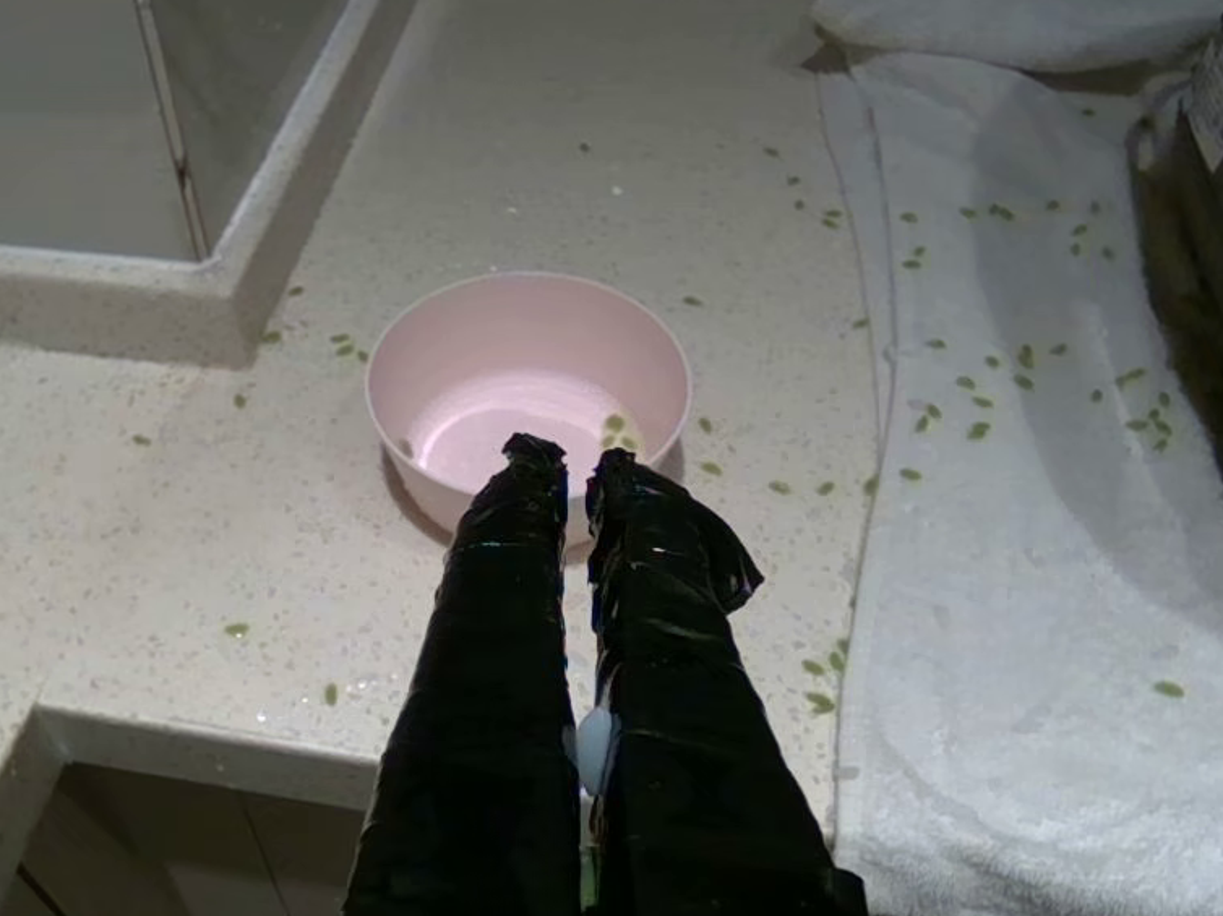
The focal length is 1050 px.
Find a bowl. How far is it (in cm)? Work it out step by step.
Location: (529, 381)
Edges: (375, 428), (679, 345)
Size in the image = √((679 - 375)² + (428 - 345)²) = 315 px
Actual size ≈ 12.4 cm
Distance = focal length · actual size / size in the image = 1050 · 12.4 / 315 = 41.3 cm
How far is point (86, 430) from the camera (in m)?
0.441
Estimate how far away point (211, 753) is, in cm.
36.1
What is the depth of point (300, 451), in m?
0.436
